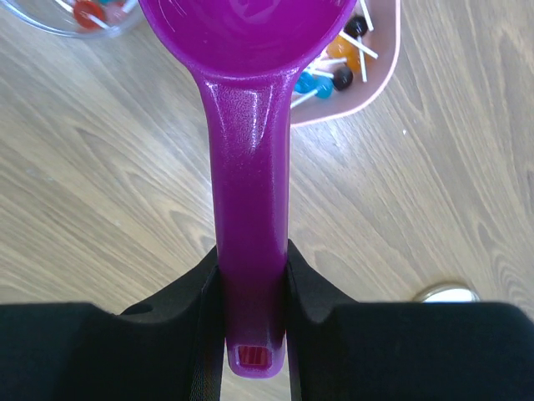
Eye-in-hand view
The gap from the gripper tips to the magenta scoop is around 88 millimeters.
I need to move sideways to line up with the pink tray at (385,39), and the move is 81 millimeters to the right.
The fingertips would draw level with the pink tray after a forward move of 132 millimeters.
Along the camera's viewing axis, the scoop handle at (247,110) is 84 millimeters out.
